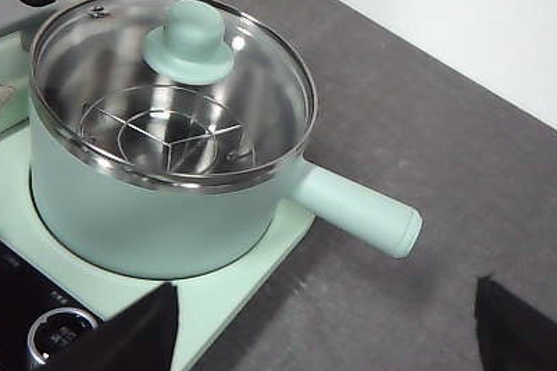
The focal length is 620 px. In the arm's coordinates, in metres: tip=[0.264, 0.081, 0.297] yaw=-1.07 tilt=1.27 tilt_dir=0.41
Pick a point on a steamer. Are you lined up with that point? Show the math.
Steamer: pixel (150, 214)
Where the gripper would land if lowered straight down: below the picture
Gap right in the picture ~ -0.050 m
Gap up in the picture ~ 0.150 m
Picture right, in the arm's axes = (cos(yaw), sin(yaw)) = (cos(-1.07), sin(-1.07)) = (0.480, -0.877)
Picture up, in the arm's axes = (-sin(yaw), cos(yaw)) = (0.877, 0.480)
Move = gap right * picture right + gap up * picture up = -0.050 * (0.480, -0.877) + 0.150 * (0.877, 0.480) = (0.108, 0.116) m
New position = tip + move = (0.264, 0.081) + (0.108, 0.116) = (0.372, 0.197) m
Length of the move = sqrt(0.108**2 + 0.116**2) = 0.158 m
Lined up (within 0.02 m)? 0.158 >= 0.02, so no
